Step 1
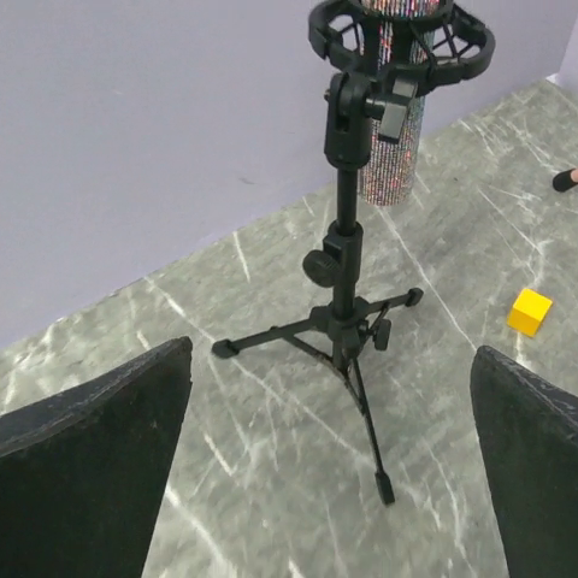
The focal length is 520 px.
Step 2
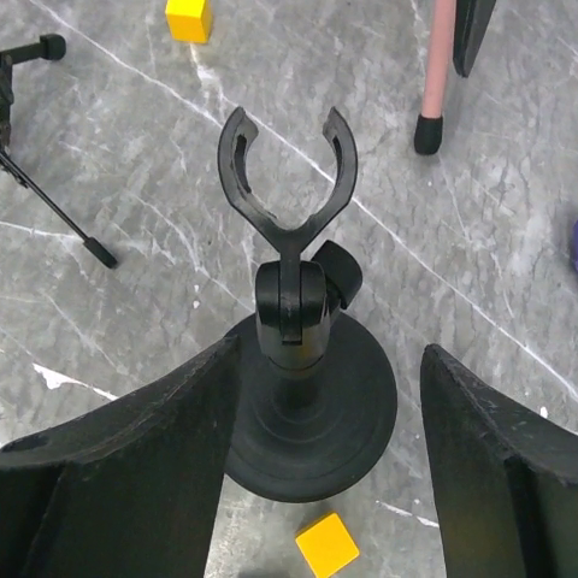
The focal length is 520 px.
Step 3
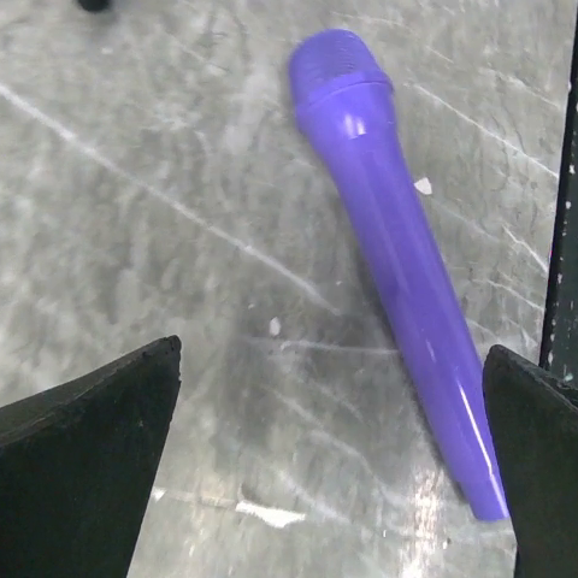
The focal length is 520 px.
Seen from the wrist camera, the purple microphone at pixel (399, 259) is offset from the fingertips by 1.0 inches right.
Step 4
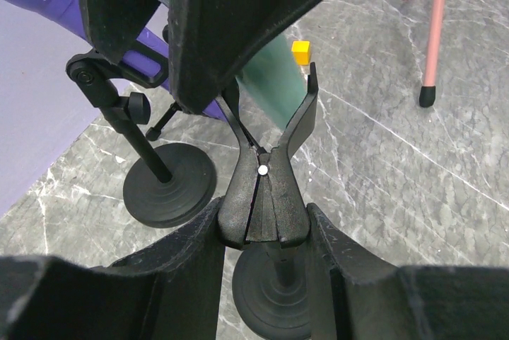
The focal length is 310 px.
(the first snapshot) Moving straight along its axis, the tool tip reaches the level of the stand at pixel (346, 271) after 4.4 inches.
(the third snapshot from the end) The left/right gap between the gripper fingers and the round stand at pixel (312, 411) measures 0.7 inches left.
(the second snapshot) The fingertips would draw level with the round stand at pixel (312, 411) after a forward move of 2.1 inches.
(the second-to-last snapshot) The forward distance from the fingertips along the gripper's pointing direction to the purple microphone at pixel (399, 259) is 3.1 inches.
